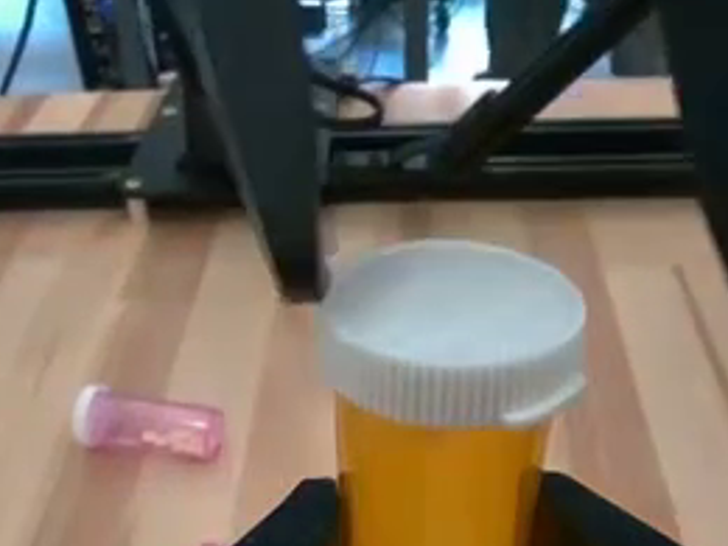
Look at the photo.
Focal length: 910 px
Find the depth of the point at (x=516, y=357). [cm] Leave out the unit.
8
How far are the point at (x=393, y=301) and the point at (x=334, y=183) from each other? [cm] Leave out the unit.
49
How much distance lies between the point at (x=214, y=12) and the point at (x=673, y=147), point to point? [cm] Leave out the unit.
56
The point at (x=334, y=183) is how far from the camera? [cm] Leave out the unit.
57
